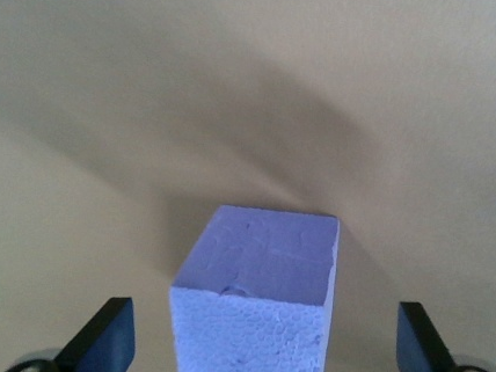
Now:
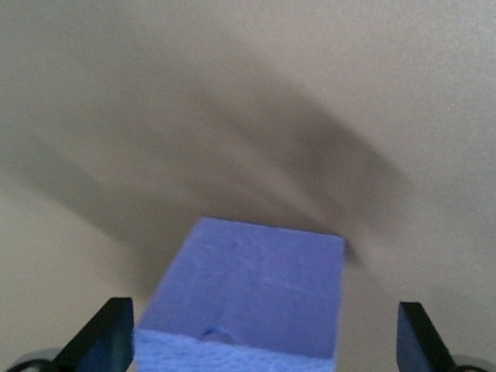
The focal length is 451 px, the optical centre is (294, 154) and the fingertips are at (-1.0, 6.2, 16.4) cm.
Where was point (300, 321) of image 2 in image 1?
[299, 280]
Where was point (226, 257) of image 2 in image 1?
[241, 235]
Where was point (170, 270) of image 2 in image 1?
[196, 245]
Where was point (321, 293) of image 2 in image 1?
[317, 260]
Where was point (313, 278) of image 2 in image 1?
[311, 249]
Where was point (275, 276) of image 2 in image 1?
[280, 248]
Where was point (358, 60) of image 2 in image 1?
[352, 50]
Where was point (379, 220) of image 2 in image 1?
[373, 202]
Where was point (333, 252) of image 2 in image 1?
[329, 229]
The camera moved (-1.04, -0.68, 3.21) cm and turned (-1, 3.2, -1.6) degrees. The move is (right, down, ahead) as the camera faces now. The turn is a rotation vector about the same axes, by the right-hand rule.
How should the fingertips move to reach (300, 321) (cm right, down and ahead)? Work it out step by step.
Match in image 1: (299, 280)
Lens distortion: small
With the camera's turn undone = (299, 280) rotated by (1, -3.2, 1.6) degrees = (270, 271)
Disparity in y = 271 - 321 = -50 px
Pixels from centre = 271 - 154 = 117 px
Depth = (focal length * move down - pixels from centre * move ahead) / disparity = (451 * (-0.68) - 117 * 3.21) / (-50) = (-306.68 - 375.57) / (-50) = -682.25 / (-50) = 13.6 cm
Right of the camera = (x - centre x) * depth / focal length = (300 - 294) * 13.6 / 451 = 0.2 cm
Down from the camera = (y - centre y) * depth / focal length = (321 - 154) * 13.6 / 451 = 5.0 cm
Offset = (right, down, depth) - fingertips = (0.2, 5.0, 13.6) - (-1.0, 6.2, 16.4) = (1.2, -1.2, -2.8) cm
Would closing now pinch that exact spot? maybe
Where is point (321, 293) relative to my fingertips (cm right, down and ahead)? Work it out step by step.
Match in image 1: (317, 260)
Lens distortion: small
With the camera's turn undone = (317, 260) rotated by (1, -3.2, 1.6) degrees = (289, 252)
Disparity in y = 252 - 293 = -41 px
Pixels from centre = 252 - 154 = 98 px
Depth = (focal length * move down - pixels from centre * move ahead) / disparity = (451 * (-0.68) - 98 * 3.21) / (-41) = (-306.68 - 314.58) / (-41) = -621.26 / (-41) = 15.2 cm
Right of the camera = (x - centre x) * depth / focal length = (321 - 294) * 15.2 / 451 = 0.9 cm
Down from the camera = (y - centre y) * depth / focal length = (293 - 154) * 15.2 / 451 = 4.7 cm
Offset = (right, down, depth) - fingertips = (0.9, 4.7, 15.2) - (-1.0, 6.2, 16.4) = (1.9, -1.5, -1.2) cm
Would closing now pinch that exact spot? maybe
